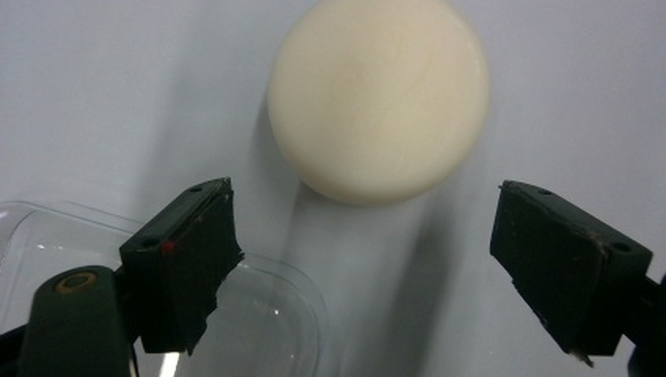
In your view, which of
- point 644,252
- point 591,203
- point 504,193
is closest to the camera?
point 644,252

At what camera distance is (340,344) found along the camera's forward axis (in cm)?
12.8

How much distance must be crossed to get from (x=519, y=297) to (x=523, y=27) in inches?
4.00

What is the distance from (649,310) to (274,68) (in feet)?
0.33

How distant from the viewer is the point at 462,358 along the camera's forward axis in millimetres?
124

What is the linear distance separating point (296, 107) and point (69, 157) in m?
0.11

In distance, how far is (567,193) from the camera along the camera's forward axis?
0.407ft

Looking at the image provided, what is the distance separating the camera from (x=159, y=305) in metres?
0.07

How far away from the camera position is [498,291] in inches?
4.90

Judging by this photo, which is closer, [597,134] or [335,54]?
[335,54]

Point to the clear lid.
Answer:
(267,313)

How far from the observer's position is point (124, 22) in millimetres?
142

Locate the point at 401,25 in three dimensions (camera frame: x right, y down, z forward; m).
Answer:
(0.019, -0.046, 0.095)

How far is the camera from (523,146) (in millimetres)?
126

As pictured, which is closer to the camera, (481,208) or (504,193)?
(504,193)

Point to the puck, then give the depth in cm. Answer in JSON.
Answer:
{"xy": [379, 98], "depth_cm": 9.3}

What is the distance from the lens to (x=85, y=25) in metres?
0.14

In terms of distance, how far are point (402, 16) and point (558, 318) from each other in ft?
0.28

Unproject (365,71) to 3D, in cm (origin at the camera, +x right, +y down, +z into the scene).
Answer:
(0.9, -3.3, 9.4)
